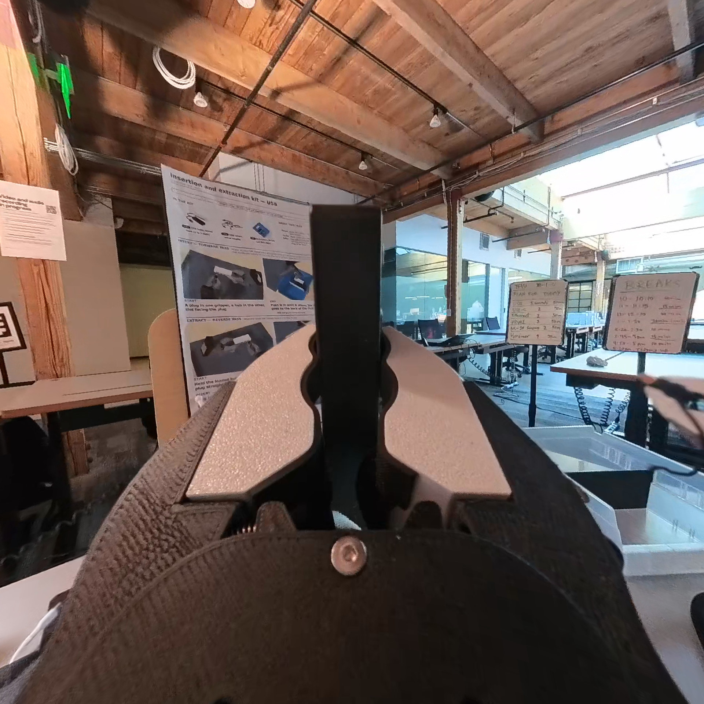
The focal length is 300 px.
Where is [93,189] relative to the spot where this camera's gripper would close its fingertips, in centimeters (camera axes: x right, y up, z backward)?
(-409.9, 256.7, -453.7)

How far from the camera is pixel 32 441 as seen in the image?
1.47 meters

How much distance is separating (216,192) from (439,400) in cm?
55.9

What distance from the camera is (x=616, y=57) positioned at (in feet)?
9.20

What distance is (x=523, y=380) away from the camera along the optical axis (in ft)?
15.08

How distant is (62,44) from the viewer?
8.309 ft

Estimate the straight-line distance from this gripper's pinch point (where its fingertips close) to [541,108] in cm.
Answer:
493.7

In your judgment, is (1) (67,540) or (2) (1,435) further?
(1) (67,540)

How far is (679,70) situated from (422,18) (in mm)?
2466

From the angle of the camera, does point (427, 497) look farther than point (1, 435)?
No

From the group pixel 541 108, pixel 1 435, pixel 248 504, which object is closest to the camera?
pixel 248 504

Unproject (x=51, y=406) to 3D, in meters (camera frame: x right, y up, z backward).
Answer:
(-1.204, -0.219, -1.182)

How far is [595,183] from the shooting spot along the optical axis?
4.63 meters

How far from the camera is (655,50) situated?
9.007ft

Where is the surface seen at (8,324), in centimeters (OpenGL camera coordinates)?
(-220.0, 17.5, -189.1)

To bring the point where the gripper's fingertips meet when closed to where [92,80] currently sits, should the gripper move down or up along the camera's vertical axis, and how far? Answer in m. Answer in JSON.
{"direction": "up", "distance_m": 2.613}

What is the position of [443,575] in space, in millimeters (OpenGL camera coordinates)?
(15, -35, -47)

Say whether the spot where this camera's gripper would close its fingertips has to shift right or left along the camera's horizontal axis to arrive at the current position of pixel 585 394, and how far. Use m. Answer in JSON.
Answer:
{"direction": "right", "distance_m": 2.924}

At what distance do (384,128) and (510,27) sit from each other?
147.7 centimetres

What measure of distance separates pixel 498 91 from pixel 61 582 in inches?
168.78

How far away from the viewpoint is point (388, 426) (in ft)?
0.26

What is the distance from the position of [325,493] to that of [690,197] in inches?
262.21

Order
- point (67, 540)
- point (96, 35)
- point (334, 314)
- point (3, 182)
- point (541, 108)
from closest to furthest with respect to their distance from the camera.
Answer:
point (334, 314) < point (67, 540) < point (3, 182) < point (96, 35) < point (541, 108)

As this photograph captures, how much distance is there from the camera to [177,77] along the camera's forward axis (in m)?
2.53

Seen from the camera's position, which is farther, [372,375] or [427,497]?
[372,375]

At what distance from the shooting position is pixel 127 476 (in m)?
2.06

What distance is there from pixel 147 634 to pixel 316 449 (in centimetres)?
4.0
